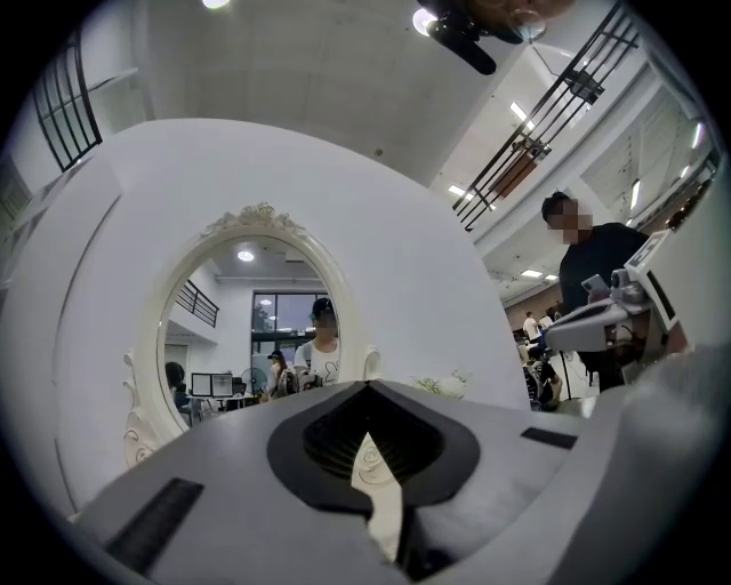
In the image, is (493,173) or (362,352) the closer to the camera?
(362,352)

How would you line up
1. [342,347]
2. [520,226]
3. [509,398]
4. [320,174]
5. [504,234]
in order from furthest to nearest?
[504,234], [520,226], [320,174], [509,398], [342,347]

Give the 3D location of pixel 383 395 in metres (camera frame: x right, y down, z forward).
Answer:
(0.009, 0.057, 0.085)

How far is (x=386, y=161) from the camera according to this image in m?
3.796

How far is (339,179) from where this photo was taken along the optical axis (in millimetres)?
731

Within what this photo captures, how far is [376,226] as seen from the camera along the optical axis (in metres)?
0.651

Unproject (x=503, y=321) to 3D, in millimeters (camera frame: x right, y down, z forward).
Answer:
(649, 141, 687)

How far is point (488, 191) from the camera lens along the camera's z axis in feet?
8.198

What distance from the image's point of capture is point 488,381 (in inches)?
20.07

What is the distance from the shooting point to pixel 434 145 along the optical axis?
3.292 metres

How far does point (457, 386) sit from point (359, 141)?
4.758 m

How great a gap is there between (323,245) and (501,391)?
32.69 inches

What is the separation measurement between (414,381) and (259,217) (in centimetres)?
63.6

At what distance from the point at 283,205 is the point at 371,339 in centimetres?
54.9

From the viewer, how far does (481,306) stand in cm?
66.8

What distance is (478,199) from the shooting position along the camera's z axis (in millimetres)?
2812

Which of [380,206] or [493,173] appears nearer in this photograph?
[380,206]

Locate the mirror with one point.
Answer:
[257,333]
